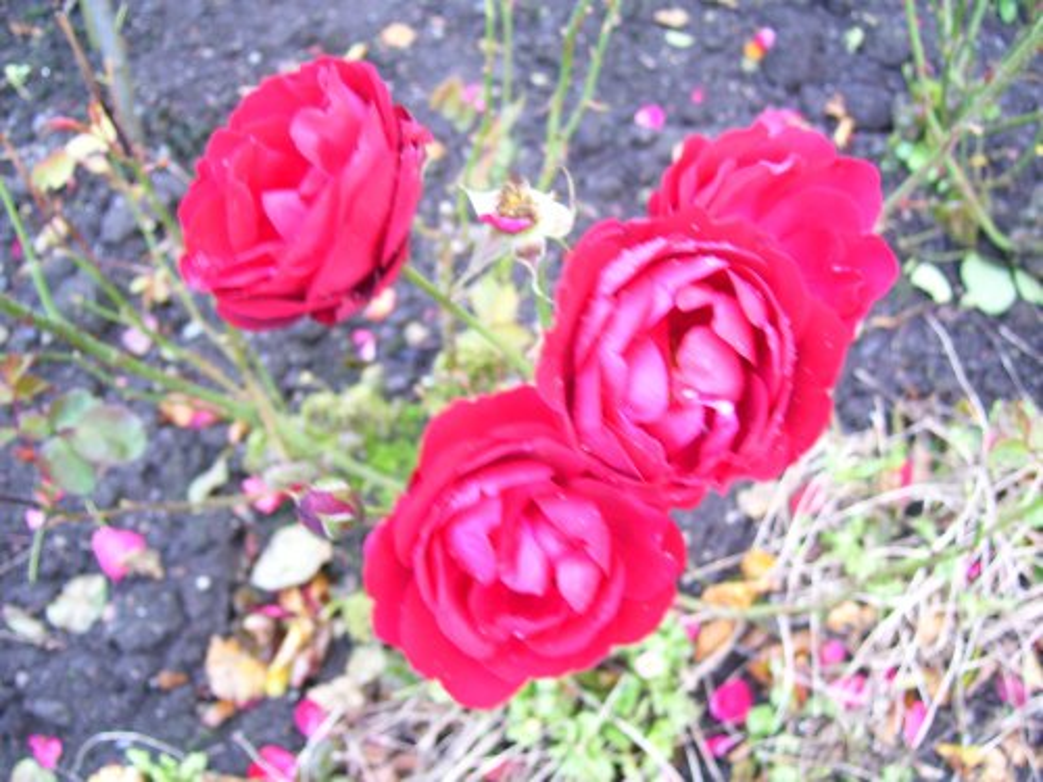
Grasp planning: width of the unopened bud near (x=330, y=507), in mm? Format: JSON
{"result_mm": 17}

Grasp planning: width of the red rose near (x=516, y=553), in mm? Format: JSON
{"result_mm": 79}

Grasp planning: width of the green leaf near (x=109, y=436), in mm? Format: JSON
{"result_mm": 24}

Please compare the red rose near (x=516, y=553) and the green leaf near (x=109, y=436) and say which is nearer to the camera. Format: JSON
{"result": "red rose"}

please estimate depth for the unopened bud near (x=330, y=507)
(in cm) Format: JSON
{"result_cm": 45.2}

